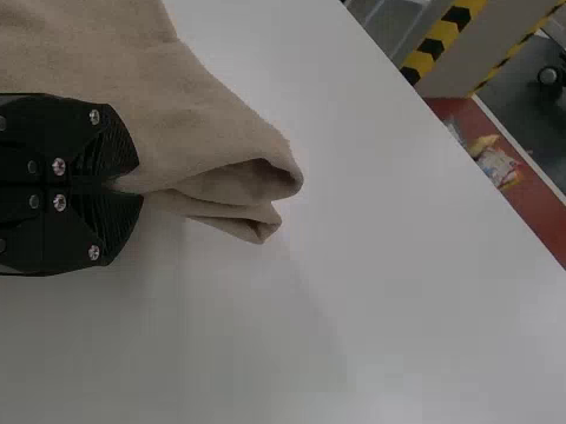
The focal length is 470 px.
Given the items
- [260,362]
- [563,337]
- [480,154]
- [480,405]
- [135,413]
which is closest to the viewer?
[135,413]

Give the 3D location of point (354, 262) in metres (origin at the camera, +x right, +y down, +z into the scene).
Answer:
(0.053, 0.037, 0.349)

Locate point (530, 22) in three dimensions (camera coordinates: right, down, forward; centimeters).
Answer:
(135.9, -104.3, 244.1)

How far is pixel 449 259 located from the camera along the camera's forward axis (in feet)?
1.33

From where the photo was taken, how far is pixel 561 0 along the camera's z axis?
7.884 feet

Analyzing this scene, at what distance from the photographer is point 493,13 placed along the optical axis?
2.19 m

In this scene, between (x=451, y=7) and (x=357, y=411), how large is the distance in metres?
2.26

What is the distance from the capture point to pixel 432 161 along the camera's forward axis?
1.620ft

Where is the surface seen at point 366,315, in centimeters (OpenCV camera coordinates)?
(5.7, 7.1, 32.4)

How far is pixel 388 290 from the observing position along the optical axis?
0.35 metres

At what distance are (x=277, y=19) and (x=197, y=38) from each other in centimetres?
13.7

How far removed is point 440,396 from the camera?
310 mm

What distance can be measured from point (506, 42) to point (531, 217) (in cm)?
99.2

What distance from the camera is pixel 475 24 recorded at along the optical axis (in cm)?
219.5

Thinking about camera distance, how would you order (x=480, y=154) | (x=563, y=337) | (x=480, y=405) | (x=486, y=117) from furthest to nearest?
(x=486, y=117), (x=480, y=154), (x=563, y=337), (x=480, y=405)

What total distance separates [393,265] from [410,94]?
0.935 feet

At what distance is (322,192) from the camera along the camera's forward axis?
1.251 feet

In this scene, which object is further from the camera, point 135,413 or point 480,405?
point 480,405

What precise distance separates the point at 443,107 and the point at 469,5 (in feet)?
2.28

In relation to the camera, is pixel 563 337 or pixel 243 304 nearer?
pixel 243 304

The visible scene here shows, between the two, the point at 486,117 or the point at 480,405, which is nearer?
the point at 480,405

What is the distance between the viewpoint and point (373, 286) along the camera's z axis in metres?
0.34

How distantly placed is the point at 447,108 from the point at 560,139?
1277 mm
